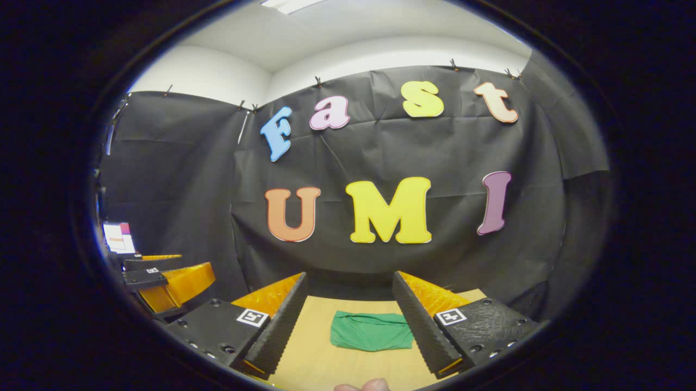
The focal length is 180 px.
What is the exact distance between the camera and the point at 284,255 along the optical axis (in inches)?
34.90

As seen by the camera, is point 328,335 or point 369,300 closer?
point 328,335

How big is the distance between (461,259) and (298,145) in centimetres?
100.0

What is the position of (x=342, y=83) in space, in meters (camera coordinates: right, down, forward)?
(-0.012, -0.801, 0.739)

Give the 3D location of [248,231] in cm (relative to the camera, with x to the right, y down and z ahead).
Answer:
(-57.5, 12.7, 95.3)

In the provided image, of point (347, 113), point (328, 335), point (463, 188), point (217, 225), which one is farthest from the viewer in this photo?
point (217, 225)

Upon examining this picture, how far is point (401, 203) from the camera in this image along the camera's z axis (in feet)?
2.27

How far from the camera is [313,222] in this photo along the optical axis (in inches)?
32.73

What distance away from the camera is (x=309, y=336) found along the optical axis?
492 millimetres

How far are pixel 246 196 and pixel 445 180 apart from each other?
105.8cm

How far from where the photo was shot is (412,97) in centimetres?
61.5

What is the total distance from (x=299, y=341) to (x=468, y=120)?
1.20 metres

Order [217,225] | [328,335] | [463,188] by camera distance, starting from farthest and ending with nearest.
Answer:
[217,225], [463,188], [328,335]

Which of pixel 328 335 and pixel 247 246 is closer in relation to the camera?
pixel 328 335

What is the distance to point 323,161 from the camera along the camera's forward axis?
0.81 meters

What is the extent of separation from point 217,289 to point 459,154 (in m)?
1.49

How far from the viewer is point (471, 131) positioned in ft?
1.79

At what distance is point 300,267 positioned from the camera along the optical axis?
2.825ft

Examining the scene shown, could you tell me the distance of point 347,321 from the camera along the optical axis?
598 millimetres

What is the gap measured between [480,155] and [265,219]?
111.7 cm

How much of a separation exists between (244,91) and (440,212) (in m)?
1.67

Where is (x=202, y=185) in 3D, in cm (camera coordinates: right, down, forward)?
(-82.8, -17.7, 78.1)
